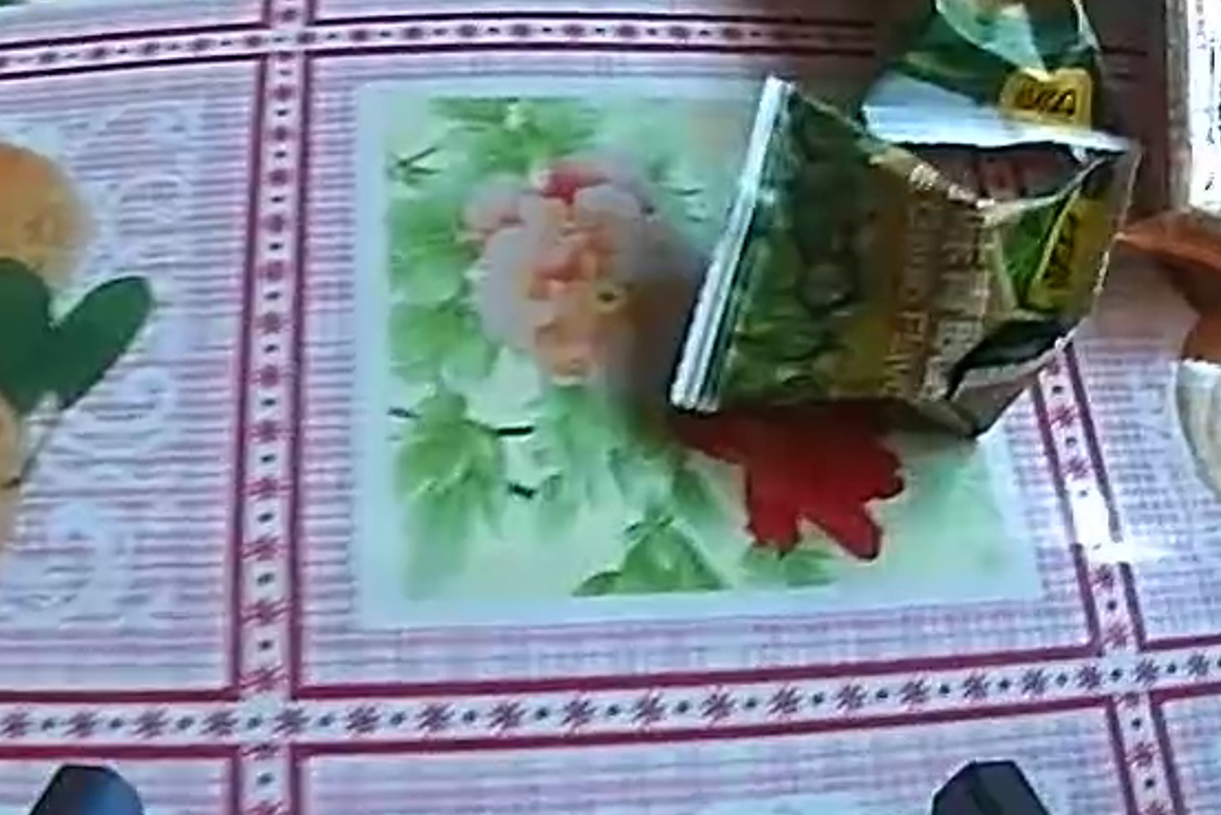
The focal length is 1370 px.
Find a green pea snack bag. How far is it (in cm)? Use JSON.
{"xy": [868, 270], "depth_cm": 18.8}
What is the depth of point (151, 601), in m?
0.179
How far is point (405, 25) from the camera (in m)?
0.231
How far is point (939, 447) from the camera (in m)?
0.199
